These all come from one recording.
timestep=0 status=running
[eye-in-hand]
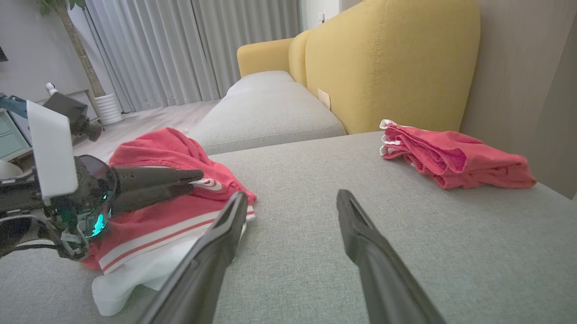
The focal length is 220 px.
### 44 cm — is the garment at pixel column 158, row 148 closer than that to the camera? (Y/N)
Y

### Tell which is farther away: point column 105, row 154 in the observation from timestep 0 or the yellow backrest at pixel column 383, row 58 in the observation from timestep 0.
Point column 105, row 154 in the observation from timestep 0

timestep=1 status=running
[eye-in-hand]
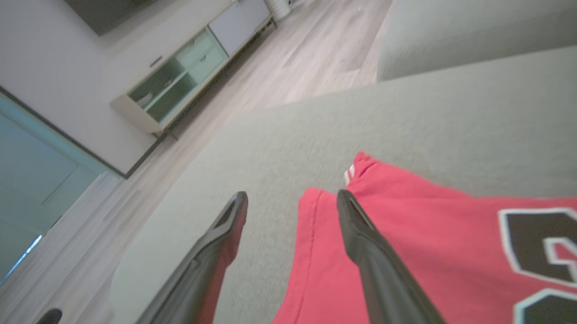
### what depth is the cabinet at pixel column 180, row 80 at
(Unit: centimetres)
198 cm

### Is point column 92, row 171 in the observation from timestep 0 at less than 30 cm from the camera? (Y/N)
Y

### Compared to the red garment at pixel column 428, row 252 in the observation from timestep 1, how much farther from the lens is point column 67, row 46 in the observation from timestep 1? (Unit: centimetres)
138 cm

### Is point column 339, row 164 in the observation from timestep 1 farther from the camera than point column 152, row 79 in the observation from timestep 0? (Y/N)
N

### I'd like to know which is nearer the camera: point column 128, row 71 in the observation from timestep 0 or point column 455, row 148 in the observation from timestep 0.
Point column 455, row 148 in the observation from timestep 0

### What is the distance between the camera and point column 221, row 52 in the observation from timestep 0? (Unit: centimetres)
334 cm

